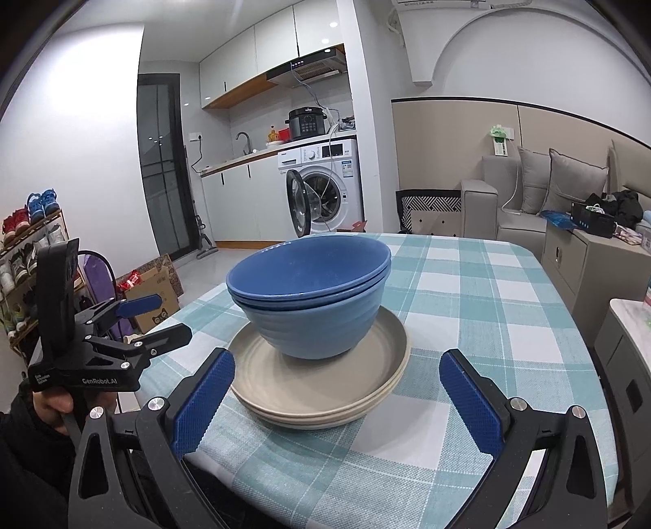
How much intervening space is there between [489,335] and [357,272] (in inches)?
7.46

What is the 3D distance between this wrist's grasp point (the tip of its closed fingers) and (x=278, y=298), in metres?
0.068

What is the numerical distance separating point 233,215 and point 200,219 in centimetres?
43.7

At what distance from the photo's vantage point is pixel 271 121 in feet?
6.904

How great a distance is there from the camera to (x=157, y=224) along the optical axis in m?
1.918

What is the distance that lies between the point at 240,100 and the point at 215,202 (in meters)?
1.214

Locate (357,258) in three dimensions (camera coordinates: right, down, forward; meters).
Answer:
(0.023, -0.027, 0.283)

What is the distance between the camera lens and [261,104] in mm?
2062

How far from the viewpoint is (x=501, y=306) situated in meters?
0.322

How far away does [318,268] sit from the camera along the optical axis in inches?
12.10

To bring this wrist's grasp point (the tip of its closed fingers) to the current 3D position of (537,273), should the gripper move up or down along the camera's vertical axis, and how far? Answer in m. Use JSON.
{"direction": "up", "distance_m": 0.054}

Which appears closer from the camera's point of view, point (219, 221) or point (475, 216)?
point (475, 216)

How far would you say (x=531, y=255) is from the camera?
46.8 centimetres

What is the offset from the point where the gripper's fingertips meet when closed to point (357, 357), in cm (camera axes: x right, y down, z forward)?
(2.0, 4.3, 12.8)

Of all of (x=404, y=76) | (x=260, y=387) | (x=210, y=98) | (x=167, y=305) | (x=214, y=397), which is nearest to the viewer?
(x=214, y=397)

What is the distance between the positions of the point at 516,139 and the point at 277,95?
7.220 ft

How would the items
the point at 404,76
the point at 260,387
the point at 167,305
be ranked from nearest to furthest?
the point at 260,387 → the point at 167,305 → the point at 404,76

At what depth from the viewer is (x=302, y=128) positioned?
59.84 inches

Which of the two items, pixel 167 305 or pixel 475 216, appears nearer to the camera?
pixel 475 216

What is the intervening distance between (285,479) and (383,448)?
83 millimetres

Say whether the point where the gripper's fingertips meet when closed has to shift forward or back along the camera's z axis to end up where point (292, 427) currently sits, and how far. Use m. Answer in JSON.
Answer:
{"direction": "forward", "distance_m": 0.045}

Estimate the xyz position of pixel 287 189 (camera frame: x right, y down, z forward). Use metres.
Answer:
(-0.349, -0.651, 1.654)

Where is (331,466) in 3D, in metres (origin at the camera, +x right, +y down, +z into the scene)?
(-0.005, 0.147, 0.160)

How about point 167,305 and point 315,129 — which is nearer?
point 167,305

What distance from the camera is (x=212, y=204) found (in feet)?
7.540

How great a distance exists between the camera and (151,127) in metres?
1.543

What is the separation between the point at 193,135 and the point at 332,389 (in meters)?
2.837
